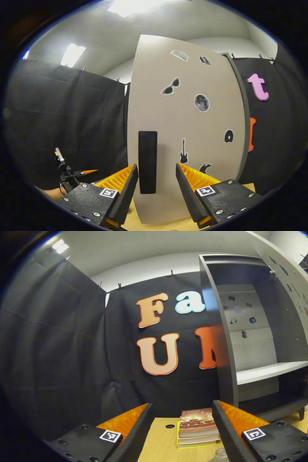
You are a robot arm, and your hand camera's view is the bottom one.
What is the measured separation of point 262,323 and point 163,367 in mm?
710

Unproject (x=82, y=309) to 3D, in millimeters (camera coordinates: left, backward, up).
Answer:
(566, -817, 311)

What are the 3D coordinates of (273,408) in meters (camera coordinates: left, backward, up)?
(-0.472, -0.273, -0.310)

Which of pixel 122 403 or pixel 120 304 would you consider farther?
pixel 120 304

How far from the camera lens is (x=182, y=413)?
1.894 feet

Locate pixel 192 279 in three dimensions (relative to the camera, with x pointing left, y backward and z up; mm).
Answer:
(-299, -902, 663)

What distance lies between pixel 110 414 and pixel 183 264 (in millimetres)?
2410

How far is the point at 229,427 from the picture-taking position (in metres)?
0.07

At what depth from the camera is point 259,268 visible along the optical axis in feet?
1.16

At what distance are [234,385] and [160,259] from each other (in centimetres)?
241.5

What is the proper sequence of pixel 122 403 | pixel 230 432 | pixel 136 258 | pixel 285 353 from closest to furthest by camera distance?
pixel 230 432, pixel 285 353, pixel 122 403, pixel 136 258

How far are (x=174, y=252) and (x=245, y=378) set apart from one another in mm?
2623

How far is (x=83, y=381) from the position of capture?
0.68m

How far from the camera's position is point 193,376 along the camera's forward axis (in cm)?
74.5

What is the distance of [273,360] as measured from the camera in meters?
0.45

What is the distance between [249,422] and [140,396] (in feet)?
3.02

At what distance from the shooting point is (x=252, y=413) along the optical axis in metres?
0.32

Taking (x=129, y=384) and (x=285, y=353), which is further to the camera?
(x=129, y=384)

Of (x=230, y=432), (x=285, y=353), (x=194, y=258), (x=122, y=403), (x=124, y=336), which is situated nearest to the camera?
(x=230, y=432)

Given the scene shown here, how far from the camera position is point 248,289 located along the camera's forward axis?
569mm

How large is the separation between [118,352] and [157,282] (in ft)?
2.50

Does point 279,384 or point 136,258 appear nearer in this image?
point 279,384

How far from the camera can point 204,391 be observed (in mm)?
711
